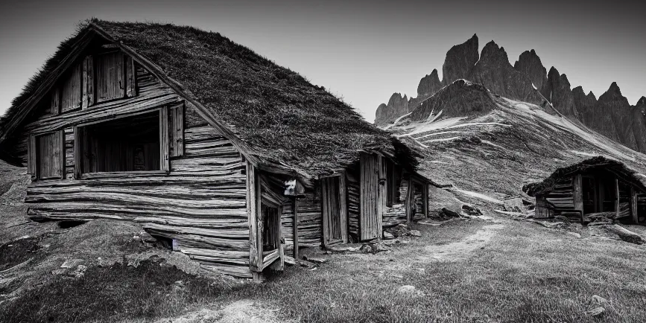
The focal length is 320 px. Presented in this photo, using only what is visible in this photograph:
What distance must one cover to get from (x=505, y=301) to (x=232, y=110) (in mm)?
7974

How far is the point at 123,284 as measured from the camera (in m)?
6.55

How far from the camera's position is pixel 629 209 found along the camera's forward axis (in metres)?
18.8

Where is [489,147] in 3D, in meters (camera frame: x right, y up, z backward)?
(25.29, 2.06, -47.73)

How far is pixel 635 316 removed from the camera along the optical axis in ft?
15.9

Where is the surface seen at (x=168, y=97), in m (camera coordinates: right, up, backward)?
(-4.27, 1.75, -8.99)

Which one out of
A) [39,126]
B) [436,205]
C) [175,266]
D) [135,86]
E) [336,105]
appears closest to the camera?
[175,266]

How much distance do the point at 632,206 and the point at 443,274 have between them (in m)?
18.9

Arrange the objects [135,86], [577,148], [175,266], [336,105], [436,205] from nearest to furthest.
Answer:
[175,266]
[135,86]
[336,105]
[436,205]
[577,148]

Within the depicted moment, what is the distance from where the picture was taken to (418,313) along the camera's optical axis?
5054 mm

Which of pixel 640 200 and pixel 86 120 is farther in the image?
pixel 640 200

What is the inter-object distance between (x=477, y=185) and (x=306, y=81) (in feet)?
76.9

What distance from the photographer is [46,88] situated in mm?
10913

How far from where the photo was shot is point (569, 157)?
5317cm

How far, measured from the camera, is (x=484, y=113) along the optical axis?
70520mm

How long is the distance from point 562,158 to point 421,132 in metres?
23.2

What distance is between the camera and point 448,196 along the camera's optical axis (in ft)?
84.0

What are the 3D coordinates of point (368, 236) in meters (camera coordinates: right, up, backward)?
(1.97, -3.22, -13.61)

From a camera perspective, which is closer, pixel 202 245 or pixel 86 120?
pixel 202 245

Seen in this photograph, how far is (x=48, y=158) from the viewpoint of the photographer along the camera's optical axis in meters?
11.4

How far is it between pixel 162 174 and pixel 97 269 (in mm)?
2871

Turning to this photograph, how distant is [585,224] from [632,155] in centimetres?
7378

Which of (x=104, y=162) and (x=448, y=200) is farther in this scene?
(x=448, y=200)
